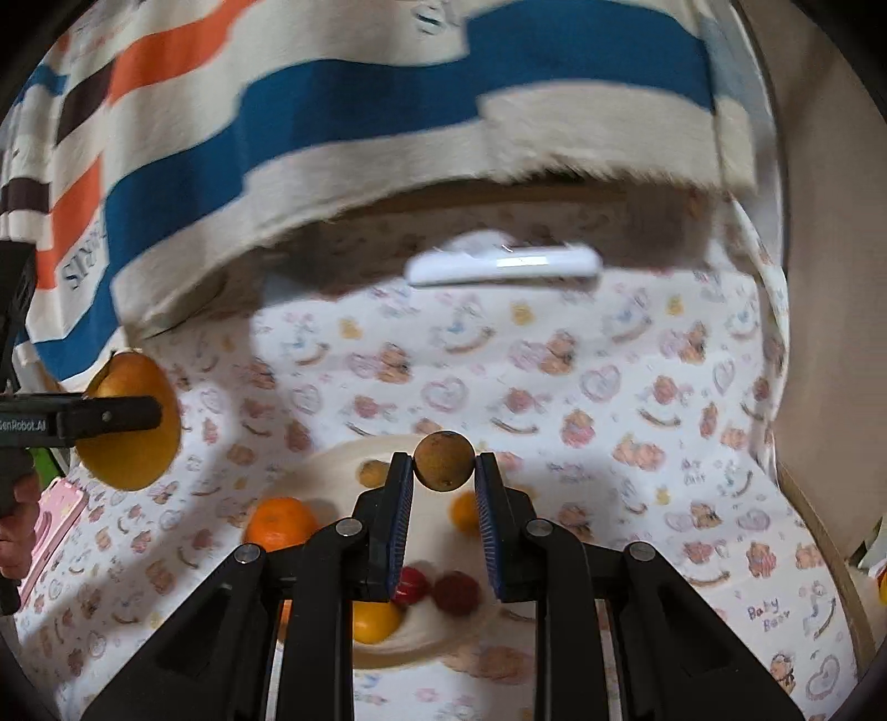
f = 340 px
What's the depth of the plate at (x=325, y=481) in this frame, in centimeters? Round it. The plate at (x=325, y=481) sits about 26 centimeters away.
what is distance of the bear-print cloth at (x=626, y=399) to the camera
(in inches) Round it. 10 inches or so.
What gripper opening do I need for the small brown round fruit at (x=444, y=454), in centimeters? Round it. About 2 centimeters.
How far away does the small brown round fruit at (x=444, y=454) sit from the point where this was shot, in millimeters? Estimated at 115 millimeters.
